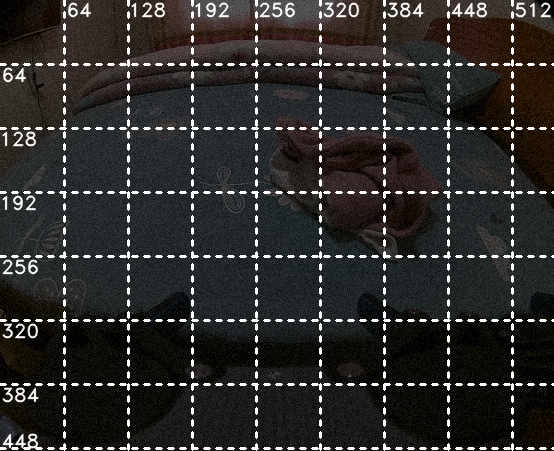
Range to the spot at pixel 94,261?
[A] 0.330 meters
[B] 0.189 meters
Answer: [A]
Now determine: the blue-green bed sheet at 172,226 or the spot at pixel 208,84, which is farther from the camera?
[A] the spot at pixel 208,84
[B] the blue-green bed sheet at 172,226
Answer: [A]
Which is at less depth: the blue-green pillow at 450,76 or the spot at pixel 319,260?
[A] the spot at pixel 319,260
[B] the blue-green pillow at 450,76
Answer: [A]
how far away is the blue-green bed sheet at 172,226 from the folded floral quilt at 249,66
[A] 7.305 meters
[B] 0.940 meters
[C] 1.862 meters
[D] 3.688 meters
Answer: [B]
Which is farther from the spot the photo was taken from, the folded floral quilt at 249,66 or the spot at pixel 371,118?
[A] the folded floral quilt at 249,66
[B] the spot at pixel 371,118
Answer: [A]
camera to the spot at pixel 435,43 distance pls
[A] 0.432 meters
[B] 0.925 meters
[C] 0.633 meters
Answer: [B]
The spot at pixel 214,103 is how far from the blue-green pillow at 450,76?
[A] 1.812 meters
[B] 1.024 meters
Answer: [B]
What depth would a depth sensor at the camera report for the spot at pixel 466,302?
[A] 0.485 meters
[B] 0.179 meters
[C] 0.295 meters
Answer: [C]
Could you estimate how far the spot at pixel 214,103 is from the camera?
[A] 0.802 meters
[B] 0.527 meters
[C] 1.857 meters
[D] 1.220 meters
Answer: [A]
